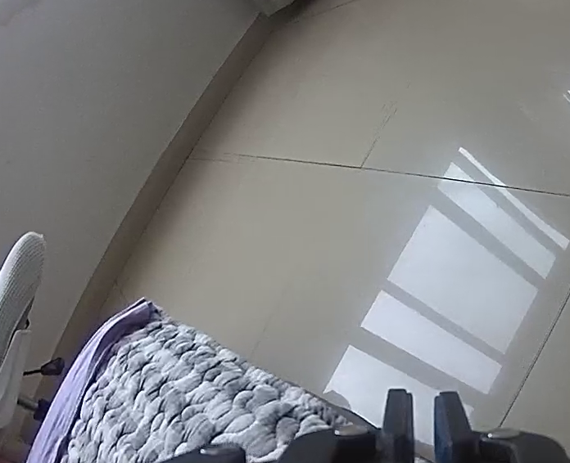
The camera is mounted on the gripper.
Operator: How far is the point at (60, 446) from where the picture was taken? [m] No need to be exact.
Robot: 0.45 metres.
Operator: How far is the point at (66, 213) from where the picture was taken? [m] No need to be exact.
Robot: 2.22 metres.
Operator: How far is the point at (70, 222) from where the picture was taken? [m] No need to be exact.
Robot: 2.23 metres.
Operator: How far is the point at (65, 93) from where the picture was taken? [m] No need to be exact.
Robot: 2.16 metres.
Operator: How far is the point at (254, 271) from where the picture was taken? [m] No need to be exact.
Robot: 1.33 metres.
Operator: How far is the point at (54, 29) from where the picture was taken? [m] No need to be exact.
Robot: 2.10 metres.
